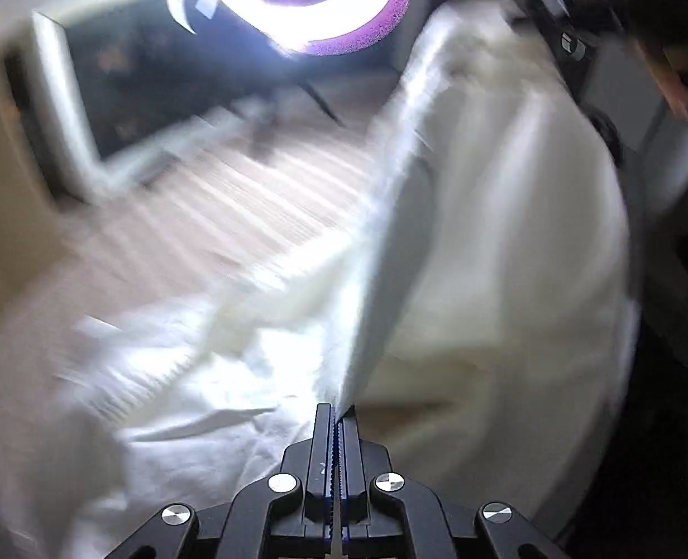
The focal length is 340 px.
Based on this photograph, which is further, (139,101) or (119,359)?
(139,101)

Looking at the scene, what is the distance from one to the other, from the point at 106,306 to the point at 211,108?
1.468ft

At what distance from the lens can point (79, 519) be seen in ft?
0.533

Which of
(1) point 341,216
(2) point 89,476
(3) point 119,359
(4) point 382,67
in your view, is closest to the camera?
(2) point 89,476

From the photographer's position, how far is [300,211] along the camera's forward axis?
0.397 m

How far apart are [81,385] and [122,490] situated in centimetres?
11.0

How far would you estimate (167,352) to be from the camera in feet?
0.886

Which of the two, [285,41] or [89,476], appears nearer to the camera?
[89,476]

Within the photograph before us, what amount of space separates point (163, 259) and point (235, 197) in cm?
12.2

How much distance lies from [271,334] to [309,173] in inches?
9.82

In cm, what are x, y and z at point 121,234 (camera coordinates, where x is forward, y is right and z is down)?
(36.5, -27.7, -6.5)

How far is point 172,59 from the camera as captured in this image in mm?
442

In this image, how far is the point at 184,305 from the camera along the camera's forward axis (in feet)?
0.994

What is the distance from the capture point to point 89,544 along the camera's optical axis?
5.94 inches

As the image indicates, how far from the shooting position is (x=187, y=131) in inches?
21.26

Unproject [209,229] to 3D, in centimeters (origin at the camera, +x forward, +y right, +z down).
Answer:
(37.2, -15.4, -6.1)

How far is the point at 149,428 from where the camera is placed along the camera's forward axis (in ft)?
0.733

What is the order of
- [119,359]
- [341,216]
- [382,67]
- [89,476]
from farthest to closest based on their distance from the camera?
[382,67] > [341,216] > [119,359] > [89,476]

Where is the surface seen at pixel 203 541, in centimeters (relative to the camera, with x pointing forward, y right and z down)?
(5.4, -3.1, 5.6)

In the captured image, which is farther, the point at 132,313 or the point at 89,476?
the point at 132,313

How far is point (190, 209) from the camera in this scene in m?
0.395

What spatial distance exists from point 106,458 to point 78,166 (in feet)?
1.406

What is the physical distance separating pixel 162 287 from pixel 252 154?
0.259 metres
